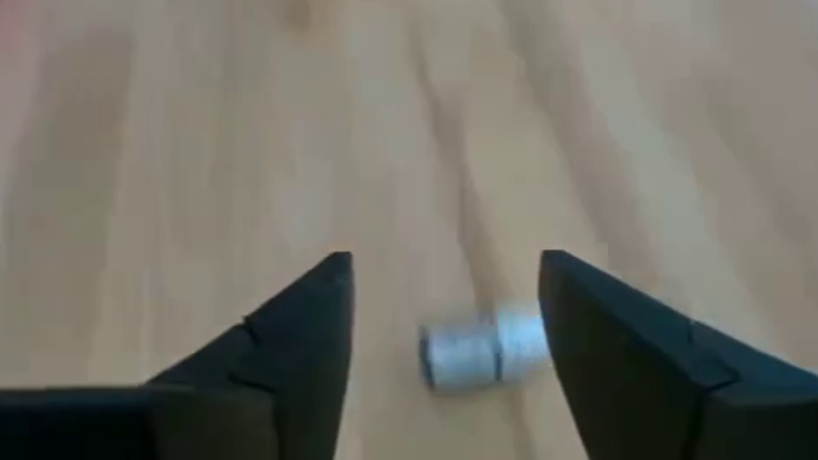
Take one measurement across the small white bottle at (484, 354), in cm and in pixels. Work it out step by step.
Actual size ≈ 2.4 cm
Edges: (476, 315), (491, 385)
Size in pixels = √((491 - 476)² + (385 - 315)²) = 72 px
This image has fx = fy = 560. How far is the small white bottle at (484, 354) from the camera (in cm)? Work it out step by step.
Depth = focal length × actual size / size in pixels = 560 × 2.4 / 72 = 18.7 cm
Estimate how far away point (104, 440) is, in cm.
3.6
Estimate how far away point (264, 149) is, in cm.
24.3
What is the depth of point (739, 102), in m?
0.24
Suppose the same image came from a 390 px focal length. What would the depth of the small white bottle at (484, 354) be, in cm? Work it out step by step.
Depth = focal length × actual size / size in pixels = 390 × 2.4 / 72 = 13.0 cm
